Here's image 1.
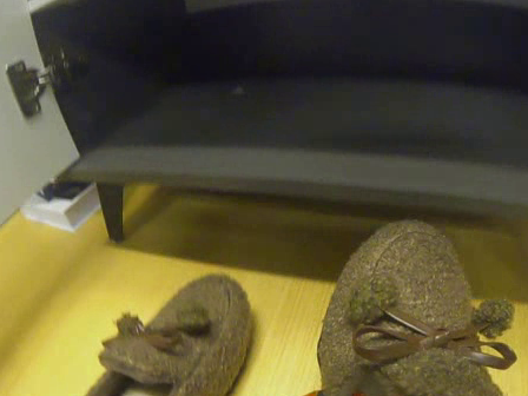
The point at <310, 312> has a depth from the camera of 30.6 cm.
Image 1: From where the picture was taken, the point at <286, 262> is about 36.2 cm away.
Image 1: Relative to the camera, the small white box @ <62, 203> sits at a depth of 48.9 cm.
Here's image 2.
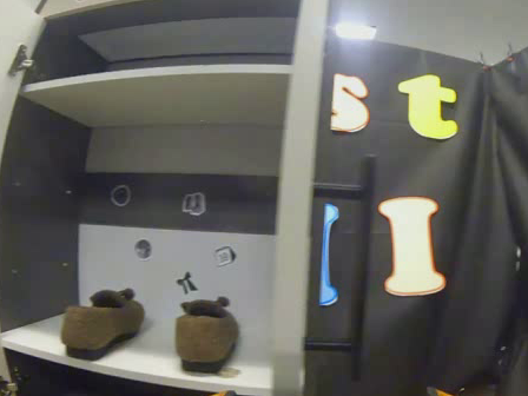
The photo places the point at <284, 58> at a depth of 76.7 cm.
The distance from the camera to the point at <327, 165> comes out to 102.3 cm.
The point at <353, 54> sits 111.4 cm from the camera.
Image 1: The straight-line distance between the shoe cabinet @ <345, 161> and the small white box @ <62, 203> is 41.8 cm.
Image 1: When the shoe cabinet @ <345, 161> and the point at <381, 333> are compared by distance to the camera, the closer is the point at <381, 333>.
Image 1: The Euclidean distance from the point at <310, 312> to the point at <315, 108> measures 21.9 cm.
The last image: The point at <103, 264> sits 77.1 cm from the camera.
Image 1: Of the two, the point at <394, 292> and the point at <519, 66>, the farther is the point at <519, 66>.
